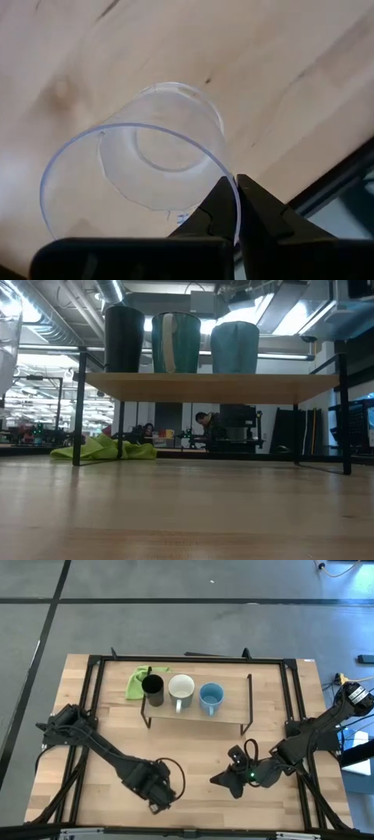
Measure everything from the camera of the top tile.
What is the depth value of the spot at [30, 158]? No need to be exact. Use a full sentence. The camera sees the spot at [30, 158] at a depth of 24 cm.
From the camera's point of view, how much farther is the spot at [79, 34] than the spot at [277, 216]? No need to be exact. Use a full sentence. Taking the spot at [277, 216] as the reference, the spot at [79, 34] is farther away by 13 cm.
Find the real distance, not the image one, between the spot at [311, 65] and the spot at [65, 31]. No need to be exact. Use a full sentence. In the real scene, the spot at [311, 65] and the spot at [65, 31] are separated by 19 cm, point to point.
the depth at the spot at [65, 31]? No need to be exact. Use a full sentence. The spot at [65, 31] sits 19 cm from the camera.
How far is the spot at [79, 34] from the spot at [239, 17]? No need to be exact. Use a full sentence. The actual distance between the spot at [79, 34] and the spot at [239, 17] is close to 12 cm.
What's the camera depth reading for the spot at [307, 16]? No need to be exact. Use a full sentence. The range from the camera to the spot at [307, 16] is 19 cm.
For this image, is the spot at [239, 17] less than 8 cm away from the camera? Yes or no? no
